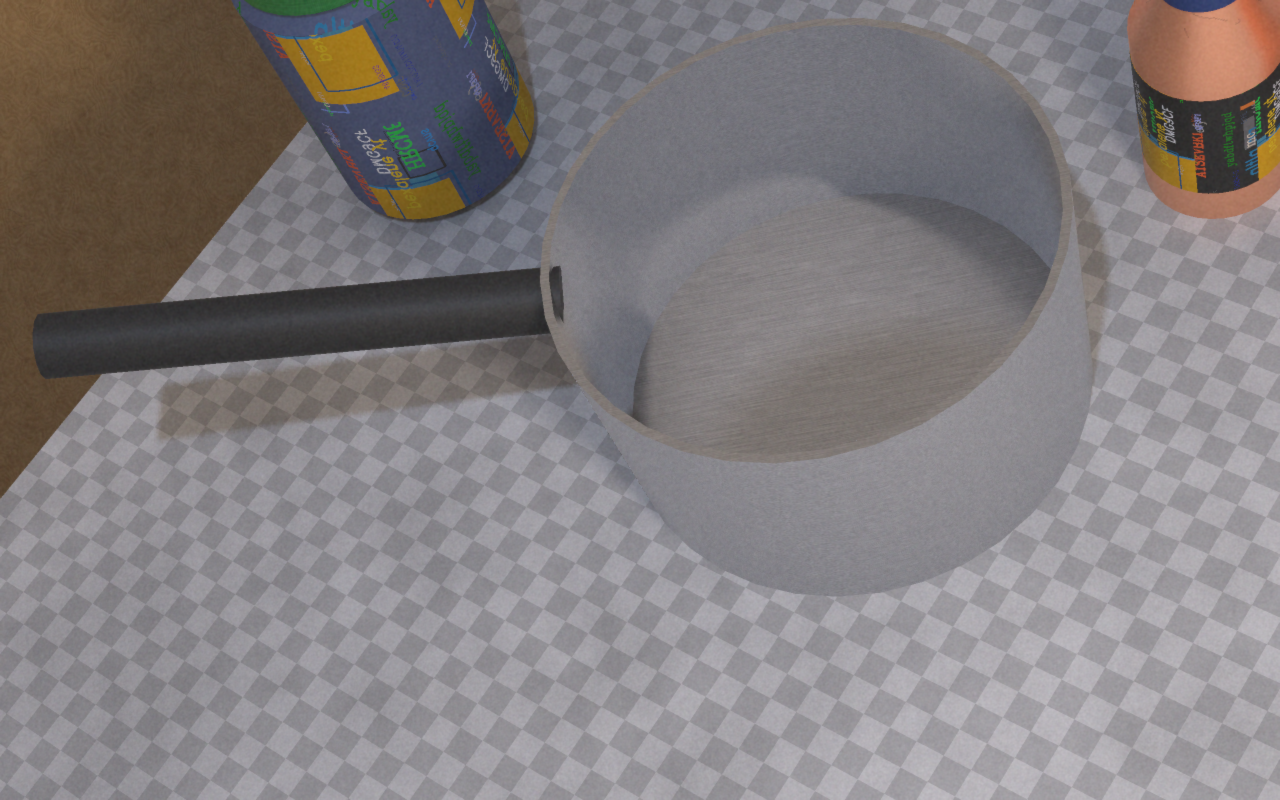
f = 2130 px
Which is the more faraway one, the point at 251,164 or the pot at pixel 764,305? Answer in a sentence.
In terms of distance to the camera, between the point at 251,164 and the pot at pixel 764,305 the larger belongs to the point at 251,164.
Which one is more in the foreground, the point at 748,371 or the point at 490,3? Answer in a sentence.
Of the point at 748,371 and the point at 490,3, the lower depth value goes to the point at 748,371.
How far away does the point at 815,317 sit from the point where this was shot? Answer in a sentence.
In this image, the depth of the point at 815,317 is roughly 759 mm.
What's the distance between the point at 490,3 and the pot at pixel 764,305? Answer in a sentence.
The point at 490,3 and the pot at pixel 764,305 sit about 210 mm from each other.
